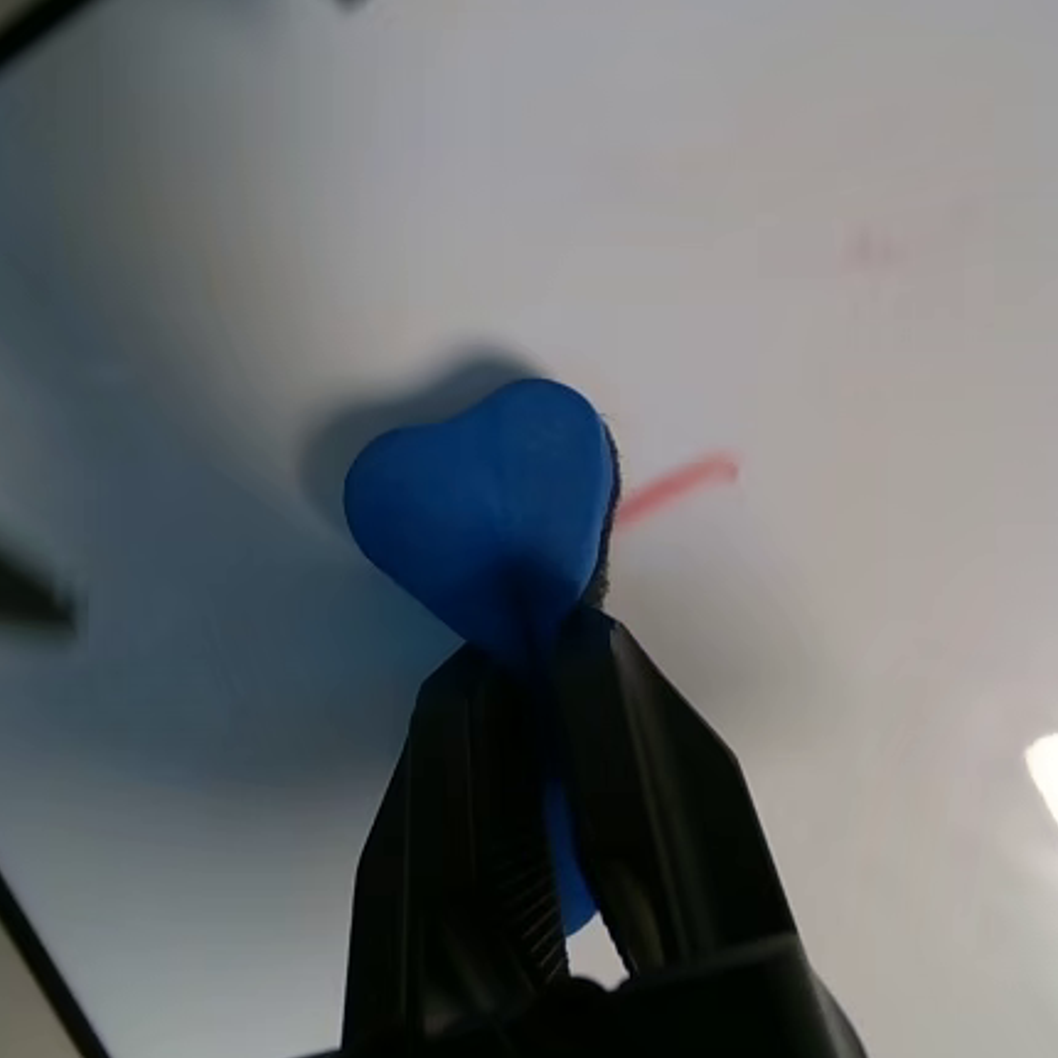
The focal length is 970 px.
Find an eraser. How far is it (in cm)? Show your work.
Position in the image: (485, 503)
Endpoints: (419, 599), (588, 403)
Span in pixels = sqrt((588 - 419)**2 + (599 - 403)**2) = 259 px
Actual span ~ 3.5 cm
Distance from the camera = focal length * actual span / span in pixels = 970 * 3.5 / 259 = 13.1 cm
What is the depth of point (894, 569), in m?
0.150
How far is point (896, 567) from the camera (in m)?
0.150
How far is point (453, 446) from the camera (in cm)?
13.1
